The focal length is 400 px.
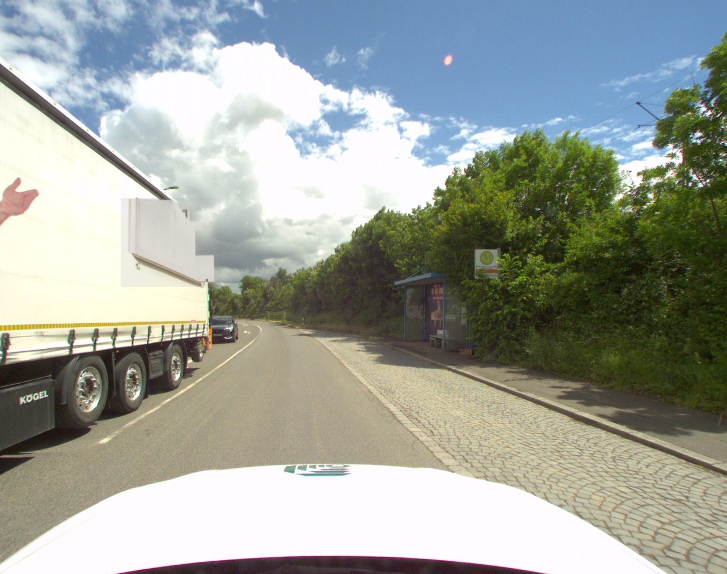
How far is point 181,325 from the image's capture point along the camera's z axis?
8.26 m

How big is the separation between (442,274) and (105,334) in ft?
38.5

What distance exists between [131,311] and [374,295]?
24103 millimetres

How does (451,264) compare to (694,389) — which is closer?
(694,389)

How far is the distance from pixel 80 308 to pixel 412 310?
16220 millimetres

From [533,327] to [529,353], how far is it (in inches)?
35.3

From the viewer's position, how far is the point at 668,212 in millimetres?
9828

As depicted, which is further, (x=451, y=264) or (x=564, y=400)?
(x=451, y=264)

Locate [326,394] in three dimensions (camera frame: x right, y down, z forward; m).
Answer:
(-0.74, 2.03, 7.58)

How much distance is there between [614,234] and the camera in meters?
11.4

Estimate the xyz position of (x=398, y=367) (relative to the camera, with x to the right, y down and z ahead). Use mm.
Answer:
(909, 2229, 11319)

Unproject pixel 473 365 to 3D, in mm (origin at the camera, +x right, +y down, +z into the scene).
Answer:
(2876, 2127, 11247)

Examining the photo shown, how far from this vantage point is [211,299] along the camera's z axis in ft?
35.5

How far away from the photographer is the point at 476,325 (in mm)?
13003

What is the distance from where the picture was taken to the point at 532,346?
1163 cm

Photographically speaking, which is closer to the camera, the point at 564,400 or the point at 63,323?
the point at 63,323

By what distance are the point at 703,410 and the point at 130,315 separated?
8.88 m

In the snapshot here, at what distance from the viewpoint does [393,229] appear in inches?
978

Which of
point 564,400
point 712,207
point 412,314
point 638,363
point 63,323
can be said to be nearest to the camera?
point 63,323

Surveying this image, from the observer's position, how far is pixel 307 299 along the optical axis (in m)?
55.1

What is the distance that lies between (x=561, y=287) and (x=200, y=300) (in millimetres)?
9151

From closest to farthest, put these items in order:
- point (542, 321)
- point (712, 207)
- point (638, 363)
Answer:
point (638, 363)
point (712, 207)
point (542, 321)

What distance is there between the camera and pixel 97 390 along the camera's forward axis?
4.94m
